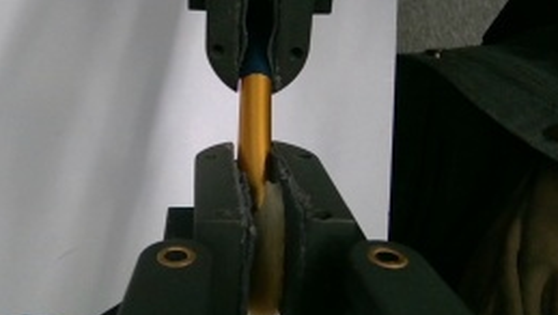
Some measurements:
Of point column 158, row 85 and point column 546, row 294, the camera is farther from point column 546, row 294.
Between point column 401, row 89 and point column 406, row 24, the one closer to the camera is point column 401, row 89.
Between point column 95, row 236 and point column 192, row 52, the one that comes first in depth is point column 95, row 236.
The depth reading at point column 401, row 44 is 1001 mm.
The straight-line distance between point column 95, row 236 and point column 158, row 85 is 74 mm.
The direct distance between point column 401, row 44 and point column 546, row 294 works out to 780 mm.
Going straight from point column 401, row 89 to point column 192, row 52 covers 197 mm.
